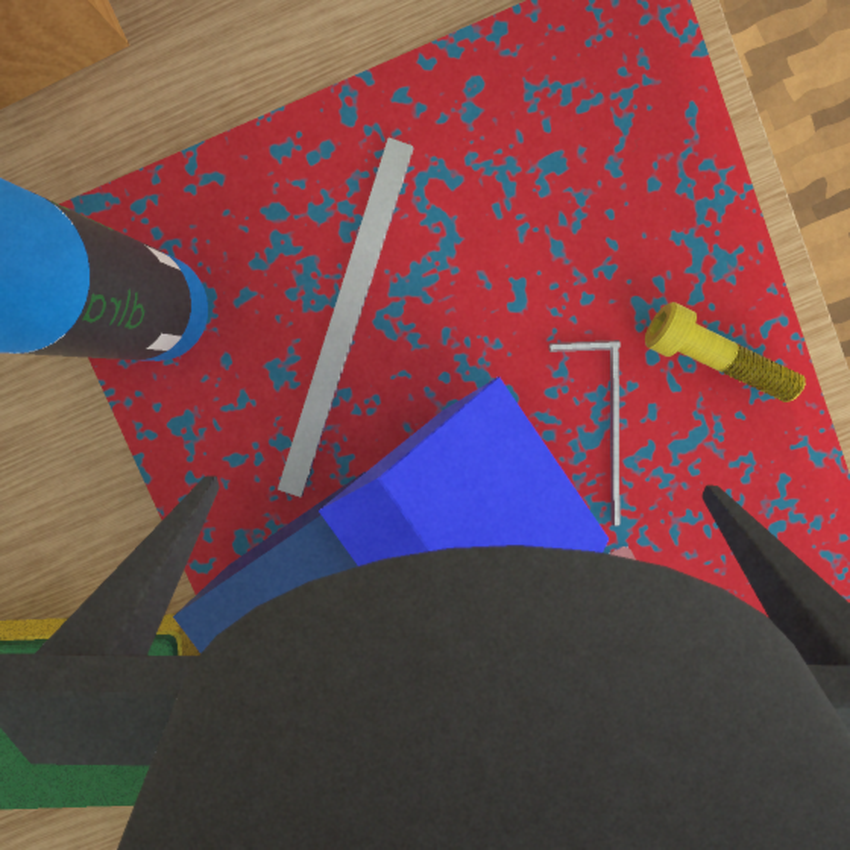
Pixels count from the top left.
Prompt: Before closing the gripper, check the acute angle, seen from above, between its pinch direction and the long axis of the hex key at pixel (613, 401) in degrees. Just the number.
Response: 87

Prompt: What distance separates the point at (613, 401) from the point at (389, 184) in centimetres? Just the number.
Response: 12.1

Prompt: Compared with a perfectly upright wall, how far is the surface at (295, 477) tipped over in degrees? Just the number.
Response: 90

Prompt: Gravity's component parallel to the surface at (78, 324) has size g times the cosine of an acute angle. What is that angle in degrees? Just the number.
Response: 1

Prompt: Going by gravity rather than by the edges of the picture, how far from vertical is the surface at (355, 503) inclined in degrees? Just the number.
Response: 50

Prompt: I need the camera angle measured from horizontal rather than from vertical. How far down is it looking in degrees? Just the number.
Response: 85

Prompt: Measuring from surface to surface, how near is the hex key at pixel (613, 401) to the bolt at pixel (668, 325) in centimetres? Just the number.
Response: 0.9

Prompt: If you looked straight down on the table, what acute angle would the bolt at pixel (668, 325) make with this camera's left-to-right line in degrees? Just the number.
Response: 25

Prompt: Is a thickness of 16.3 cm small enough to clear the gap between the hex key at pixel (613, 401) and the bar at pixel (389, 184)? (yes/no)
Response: No

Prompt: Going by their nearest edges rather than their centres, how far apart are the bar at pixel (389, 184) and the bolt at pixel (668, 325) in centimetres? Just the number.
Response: 10.8

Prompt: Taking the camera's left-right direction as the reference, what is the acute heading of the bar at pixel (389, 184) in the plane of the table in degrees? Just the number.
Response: 71

